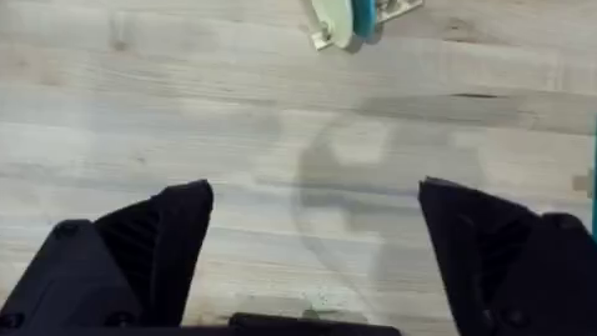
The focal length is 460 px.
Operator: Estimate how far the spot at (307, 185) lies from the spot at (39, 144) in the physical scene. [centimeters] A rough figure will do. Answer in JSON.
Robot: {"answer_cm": 31}
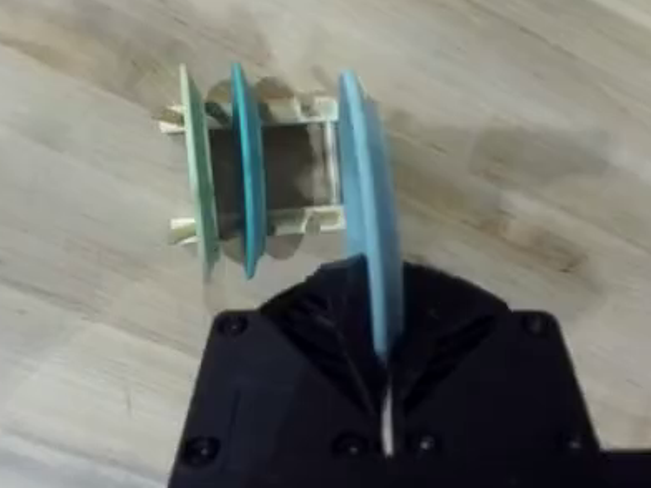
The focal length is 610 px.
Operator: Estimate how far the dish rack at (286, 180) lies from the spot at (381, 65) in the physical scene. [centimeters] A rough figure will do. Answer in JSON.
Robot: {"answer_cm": 10}
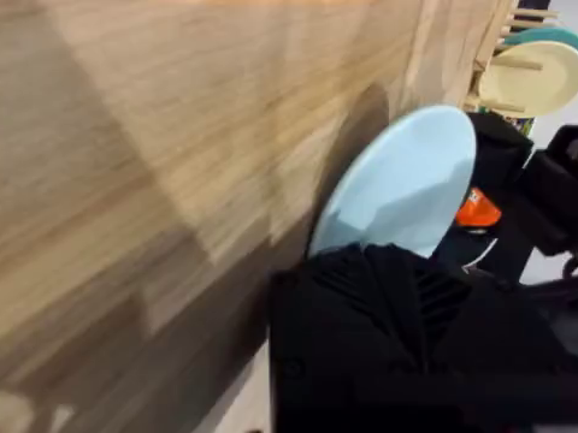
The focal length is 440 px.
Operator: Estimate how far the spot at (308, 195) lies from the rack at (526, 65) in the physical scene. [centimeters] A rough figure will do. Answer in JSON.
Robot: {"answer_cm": 50}
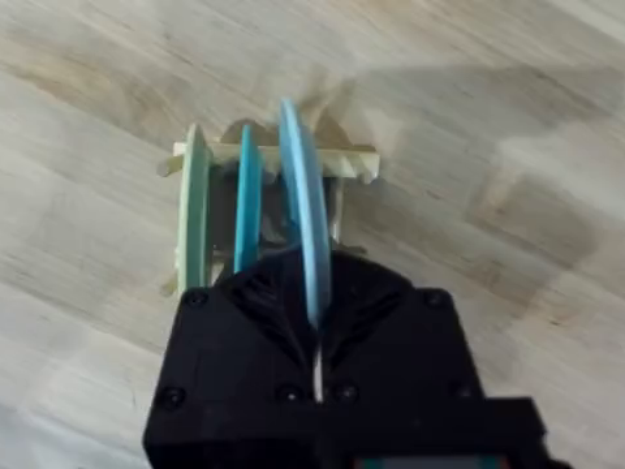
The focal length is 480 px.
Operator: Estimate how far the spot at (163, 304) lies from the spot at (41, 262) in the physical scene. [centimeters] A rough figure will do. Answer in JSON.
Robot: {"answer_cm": 9}
